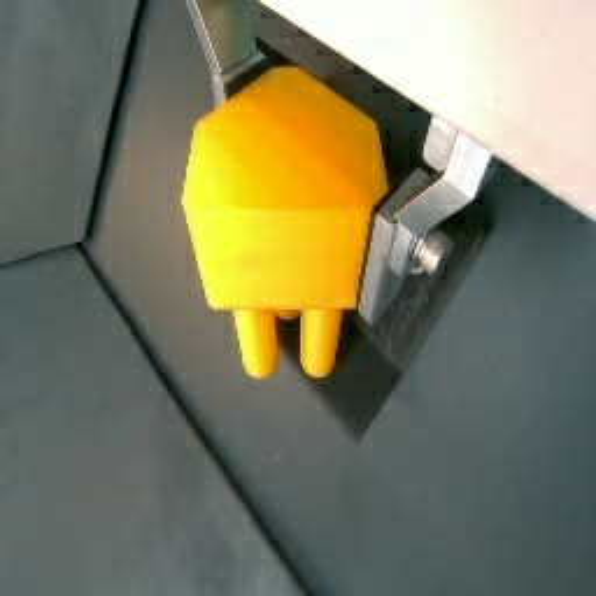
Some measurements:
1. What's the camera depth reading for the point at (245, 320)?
17.0 cm
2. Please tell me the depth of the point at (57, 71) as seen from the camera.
29.8 cm
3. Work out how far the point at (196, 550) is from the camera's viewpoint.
27.4 cm
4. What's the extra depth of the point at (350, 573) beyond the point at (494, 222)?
6.8 cm
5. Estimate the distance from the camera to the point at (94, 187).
34.2 cm
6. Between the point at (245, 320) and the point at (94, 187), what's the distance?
25.3 cm
